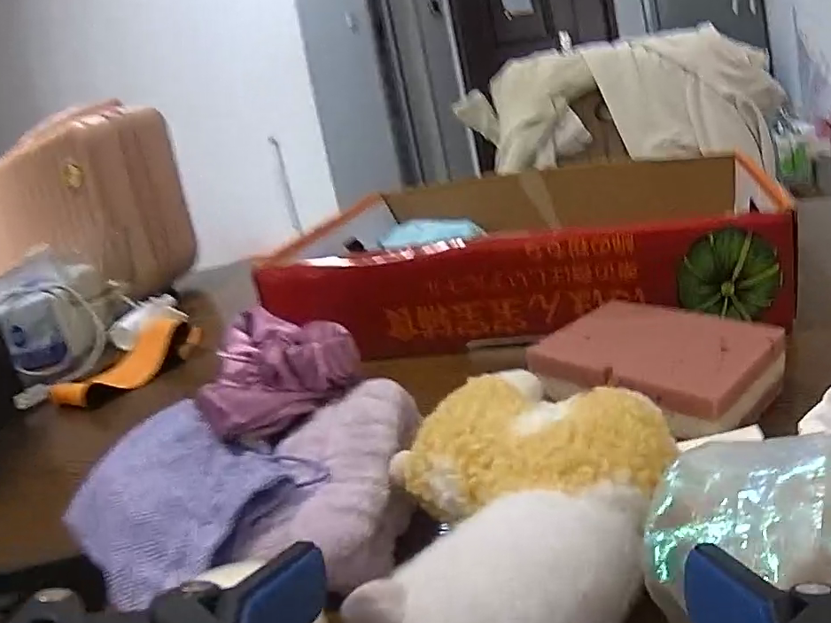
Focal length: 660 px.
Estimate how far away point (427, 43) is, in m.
3.834
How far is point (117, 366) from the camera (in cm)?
47.8
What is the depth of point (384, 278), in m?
0.370
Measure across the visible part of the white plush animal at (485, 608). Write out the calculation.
Real size ≈ 7.3 cm
Opposite edges: (343, 608), (629, 608)
Size in the image = 629 - 343 = 286 px
